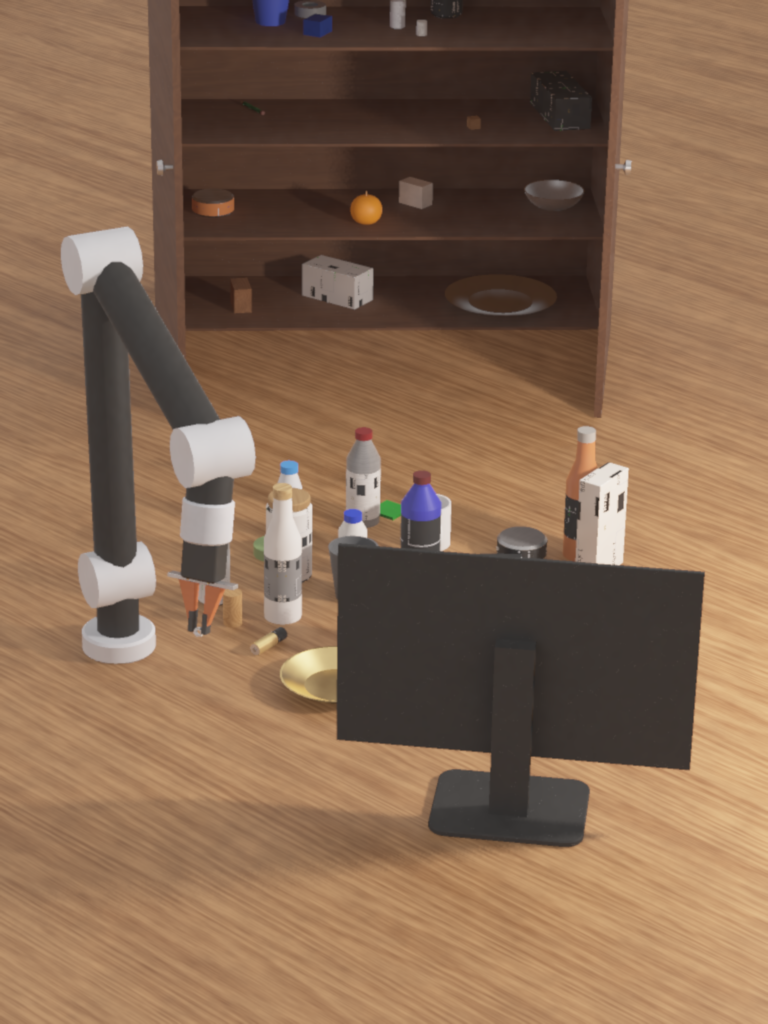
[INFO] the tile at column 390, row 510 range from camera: 471 centimetres
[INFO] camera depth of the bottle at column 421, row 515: 445 centimetres
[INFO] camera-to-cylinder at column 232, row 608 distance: 431 centimetres
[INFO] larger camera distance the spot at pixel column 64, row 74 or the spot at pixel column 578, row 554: The spot at pixel column 64, row 74
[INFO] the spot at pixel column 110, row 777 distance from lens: 392 centimetres
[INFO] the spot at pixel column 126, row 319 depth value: 392 centimetres
